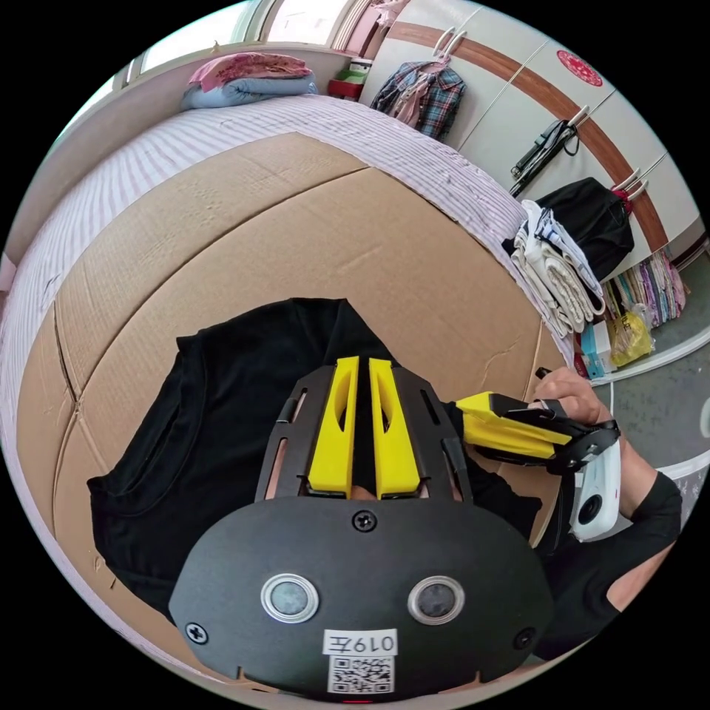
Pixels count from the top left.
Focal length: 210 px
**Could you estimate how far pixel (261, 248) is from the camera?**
31.1 cm.

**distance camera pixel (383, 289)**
34.9 cm.

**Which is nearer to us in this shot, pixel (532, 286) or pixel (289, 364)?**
Pixel (289, 364).

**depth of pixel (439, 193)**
56.6 cm.

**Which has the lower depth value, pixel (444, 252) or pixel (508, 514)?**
Pixel (508, 514).

